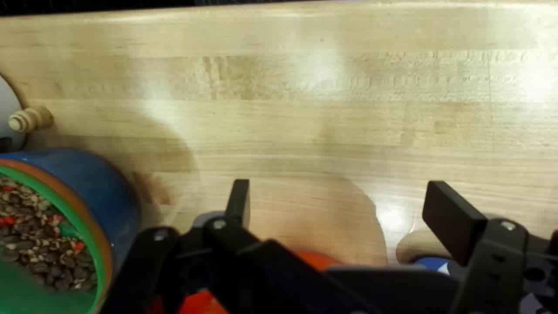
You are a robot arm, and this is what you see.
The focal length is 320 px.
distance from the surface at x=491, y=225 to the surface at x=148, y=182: 20.9 cm
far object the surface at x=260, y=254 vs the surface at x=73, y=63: the surface at x=73, y=63
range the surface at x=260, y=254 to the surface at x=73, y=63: 20.0 cm
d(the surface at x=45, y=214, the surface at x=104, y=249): 7.2 cm
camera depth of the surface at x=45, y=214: 22.5 cm
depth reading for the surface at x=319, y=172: 20.4 cm
